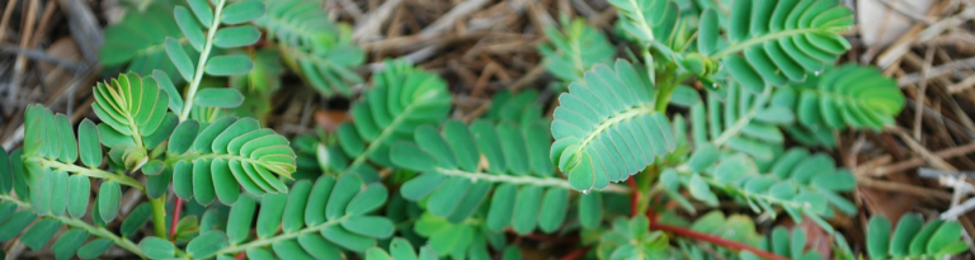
Query: How far are the fern-like leaf at (498, 179) and the leaf midrib at (764, 39) from each other?
a: 40 millimetres
b: 75 millimetres
c: 144 millimetres
Result: b
Query: How far does the fern-like leaf at (498, 179) lie from the point of view of this shot?
a: 414 millimetres
b: 121 millimetres
c: 224 millimetres
Result: c
Query: Please report the distance between the lens and the plant stem at (89, 171).
a: 46 millimetres
b: 72 millimetres
c: 183 millimetres
d: 115 millimetres
Result: c
Query: depth of the green stem at (522, 179)
a: 48 millimetres
b: 104 millimetres
c: 22 millimetres
d: 226 millimetres
Result: d
